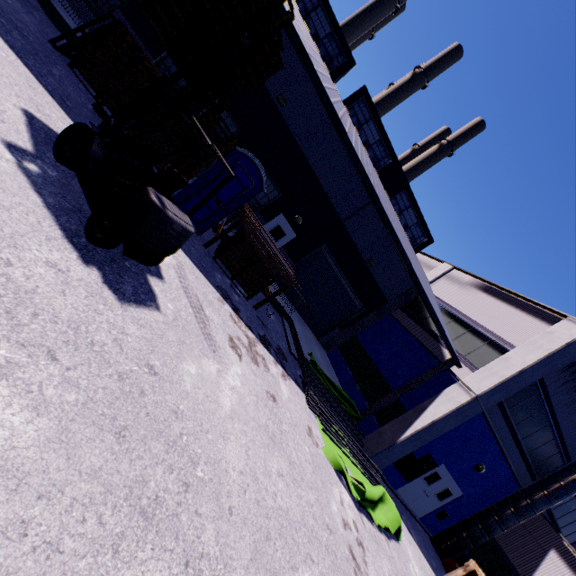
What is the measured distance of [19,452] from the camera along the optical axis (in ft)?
6.71

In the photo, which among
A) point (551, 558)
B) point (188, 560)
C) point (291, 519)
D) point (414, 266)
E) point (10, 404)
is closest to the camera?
point (10, 404)

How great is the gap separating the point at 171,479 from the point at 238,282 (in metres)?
7.15

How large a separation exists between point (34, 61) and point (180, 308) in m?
6.33

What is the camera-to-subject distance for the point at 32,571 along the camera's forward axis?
1761mm

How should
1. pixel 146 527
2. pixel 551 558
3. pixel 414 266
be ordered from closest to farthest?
1. pixel 146 527
2. pixel 414 266
3. pixel 551 558

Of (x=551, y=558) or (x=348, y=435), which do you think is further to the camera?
(x=551, y=558)

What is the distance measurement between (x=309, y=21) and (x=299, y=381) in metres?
17.8

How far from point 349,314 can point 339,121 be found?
12.1 meters

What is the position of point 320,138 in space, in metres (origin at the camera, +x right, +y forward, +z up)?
(1.61, 14.13, 7.35)

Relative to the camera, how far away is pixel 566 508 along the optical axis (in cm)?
1596

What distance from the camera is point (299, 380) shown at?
1005cm

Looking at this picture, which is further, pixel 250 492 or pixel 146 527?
pixel 250 492

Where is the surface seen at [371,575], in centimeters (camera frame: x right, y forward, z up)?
(171, 592, -591)

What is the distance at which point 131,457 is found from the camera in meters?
2.78

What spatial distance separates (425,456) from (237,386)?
36.6 feet

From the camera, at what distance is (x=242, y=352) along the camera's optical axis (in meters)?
6.91

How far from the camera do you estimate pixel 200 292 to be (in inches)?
268

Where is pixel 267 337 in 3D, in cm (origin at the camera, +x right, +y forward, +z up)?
(-68, 974, -166)

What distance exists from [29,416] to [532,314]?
1684 cm

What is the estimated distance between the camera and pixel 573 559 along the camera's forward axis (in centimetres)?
1216

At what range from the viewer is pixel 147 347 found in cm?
393

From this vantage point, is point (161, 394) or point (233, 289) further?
point (233, 289)
